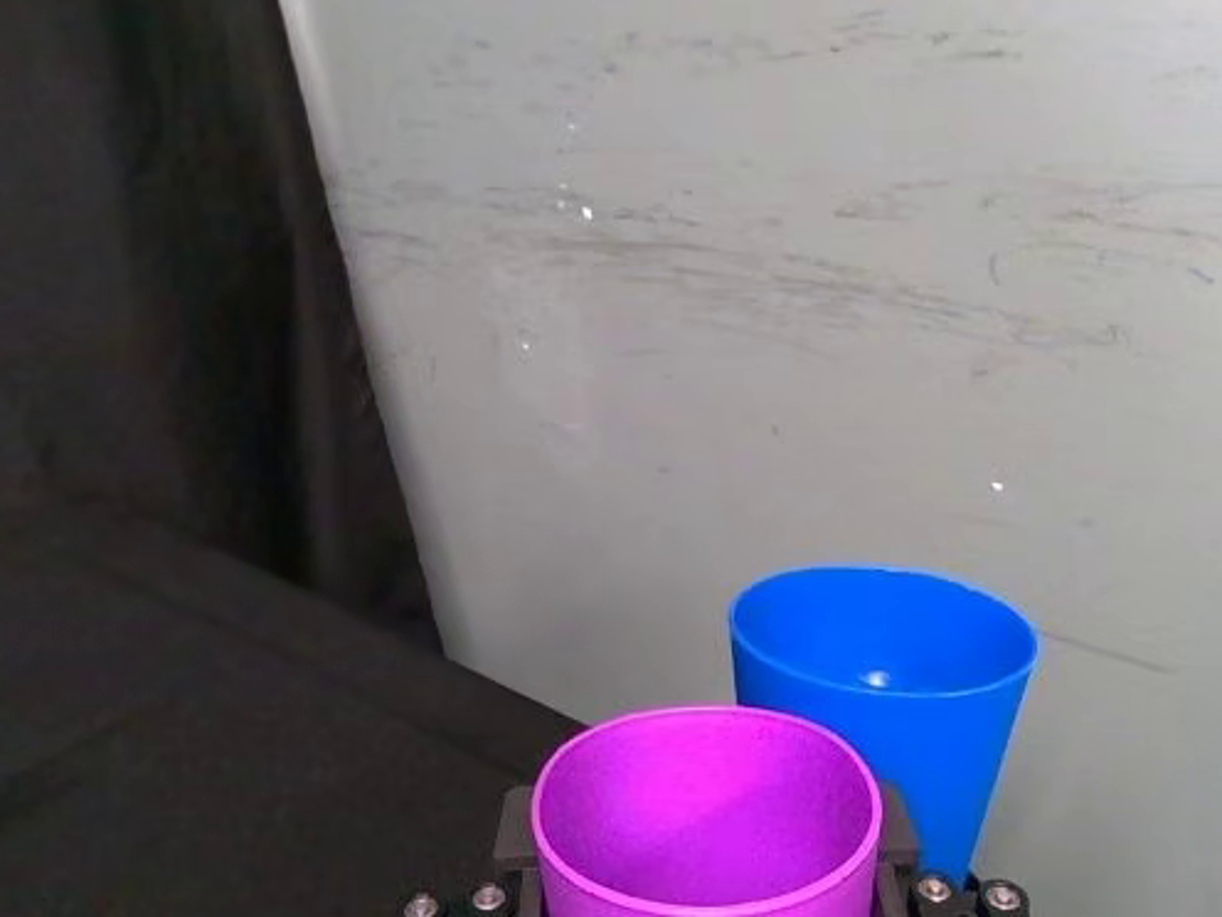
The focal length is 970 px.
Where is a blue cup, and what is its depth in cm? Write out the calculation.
Position in the image: (925, 725)
Endpoints: (735, 661), (1003, 746)
Apparent size = sqrt((1003 - 735)^2 + (746 - 661)^2) = 281 px
True size: about 5.7 cm
Distance = focal length * true size / apparent size = 970 * 5.7 / 281 = 19.7 cm
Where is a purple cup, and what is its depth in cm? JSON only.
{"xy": [708, 836], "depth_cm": 16.3}
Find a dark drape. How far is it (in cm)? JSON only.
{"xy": [99, 311], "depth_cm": 73.3}
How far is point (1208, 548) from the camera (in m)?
0.507
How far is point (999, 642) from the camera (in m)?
0.218
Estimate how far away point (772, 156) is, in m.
0.590
